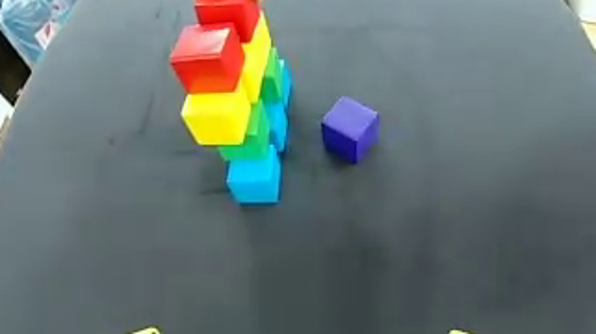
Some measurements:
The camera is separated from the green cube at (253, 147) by 247 mm.
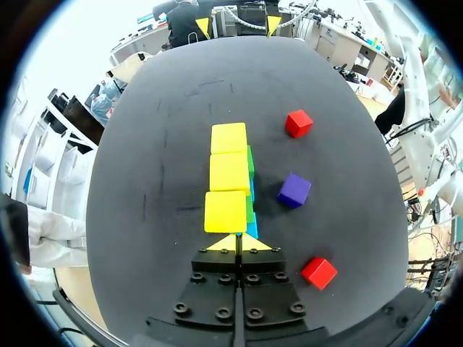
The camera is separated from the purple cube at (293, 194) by 168 mm.
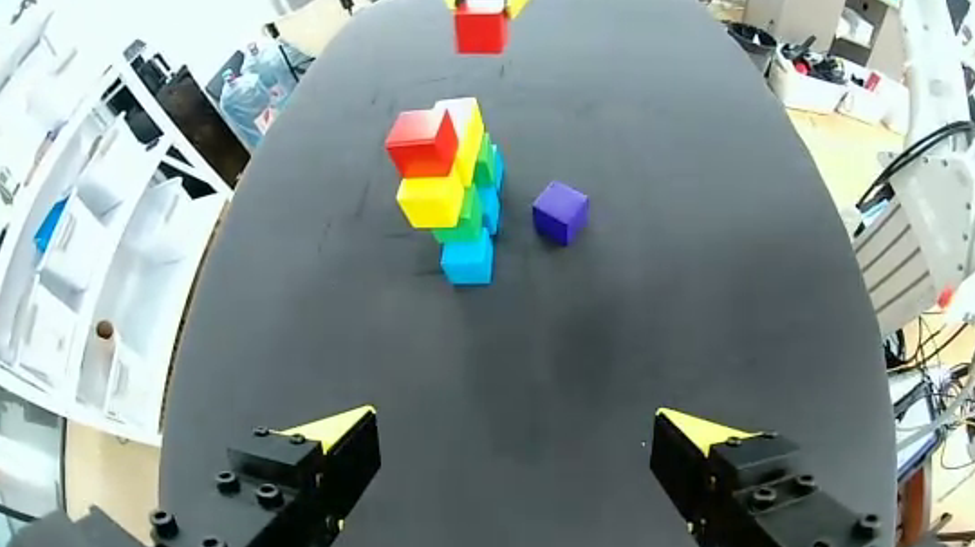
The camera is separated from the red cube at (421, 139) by 192 mm.
